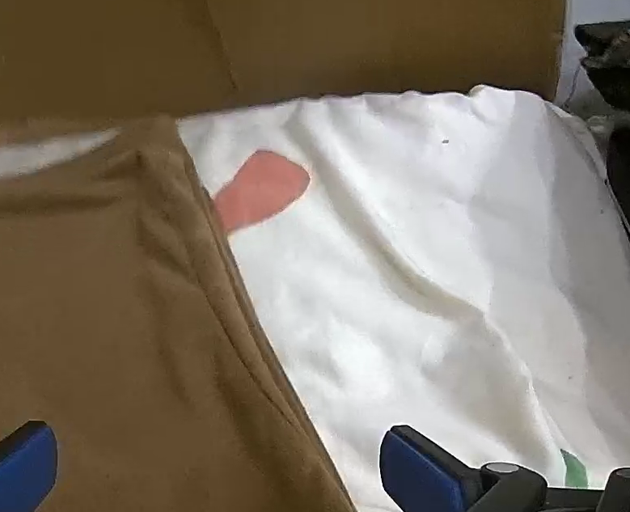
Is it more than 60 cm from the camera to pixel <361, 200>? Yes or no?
No

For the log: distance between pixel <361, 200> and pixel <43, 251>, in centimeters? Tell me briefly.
Just about 17.6 cm.

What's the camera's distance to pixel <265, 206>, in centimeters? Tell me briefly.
It's roughly 33.9 cm from the lens.

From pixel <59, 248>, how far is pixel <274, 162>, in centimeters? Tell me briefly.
They're about 13.8 cm apart.

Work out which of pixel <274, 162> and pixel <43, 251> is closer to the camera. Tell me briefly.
It's pixel <43, 251>.

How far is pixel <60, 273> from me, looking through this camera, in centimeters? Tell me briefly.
Around 29.9 cm.

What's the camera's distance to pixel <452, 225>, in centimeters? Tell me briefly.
Roughly 30.7 cm from the viewpoint.

